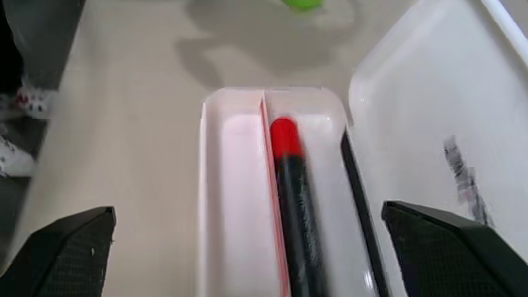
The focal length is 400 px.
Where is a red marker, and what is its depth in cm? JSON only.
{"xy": [308, 281], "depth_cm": 18.5}
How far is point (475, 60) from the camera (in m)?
0.168
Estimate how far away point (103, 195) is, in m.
0.232
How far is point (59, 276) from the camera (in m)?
0.069
